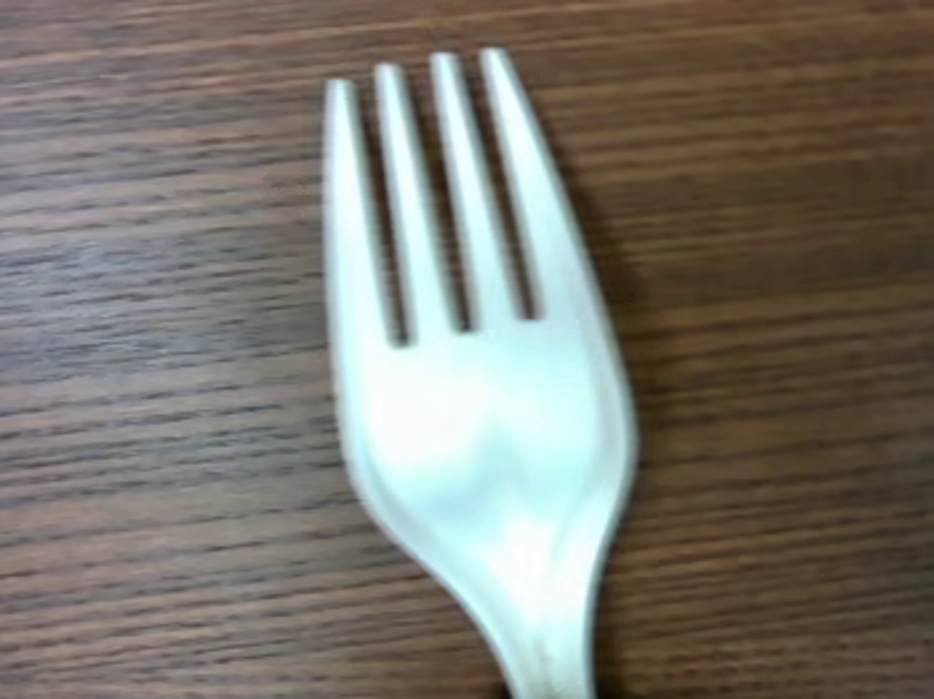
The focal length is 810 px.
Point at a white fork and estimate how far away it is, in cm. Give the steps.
Position in the image: (488, 415)
Opposite edges: (360, 496), (633, 464)
Apparent size = sqrt((633 - 360)^2 + (496 - 464)^2) = 275 px
True size: about 3.2 cm
Distance from the camera = focal length * true size / apparent size = 810 * 3.2 / 275 = 9.4 cm
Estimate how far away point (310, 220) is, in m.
0.092
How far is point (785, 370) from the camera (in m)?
0.097
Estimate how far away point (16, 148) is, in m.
0.089
